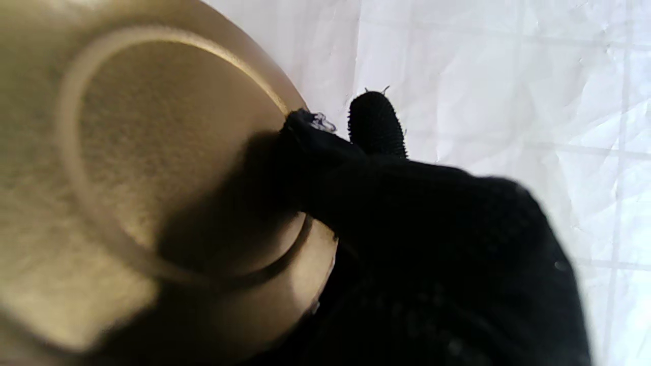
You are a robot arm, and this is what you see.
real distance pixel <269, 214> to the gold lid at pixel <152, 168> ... 3cm
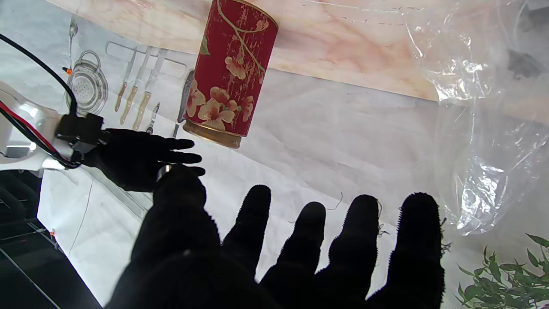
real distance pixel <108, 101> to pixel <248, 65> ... 81cm
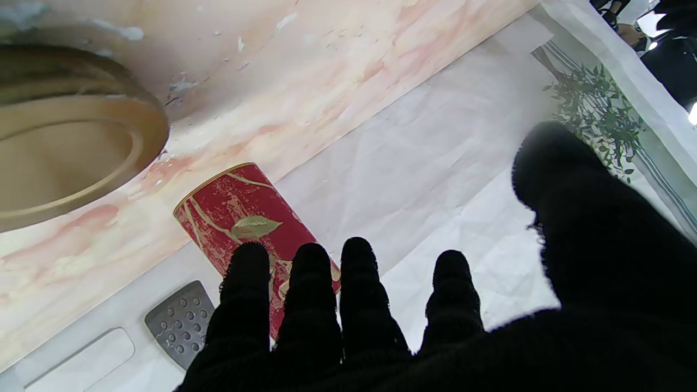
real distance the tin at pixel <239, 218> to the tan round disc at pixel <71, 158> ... 18cm
